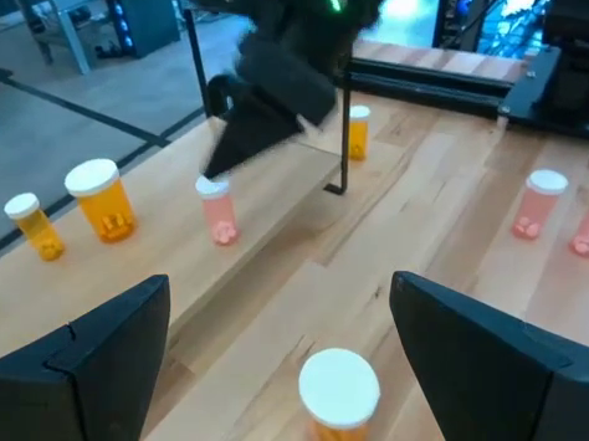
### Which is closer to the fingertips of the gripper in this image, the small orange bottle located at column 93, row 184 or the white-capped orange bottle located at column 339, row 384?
the white-capped orange bottle

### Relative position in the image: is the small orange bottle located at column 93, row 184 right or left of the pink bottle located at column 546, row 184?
left

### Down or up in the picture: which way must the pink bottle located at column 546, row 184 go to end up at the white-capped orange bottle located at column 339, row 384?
down

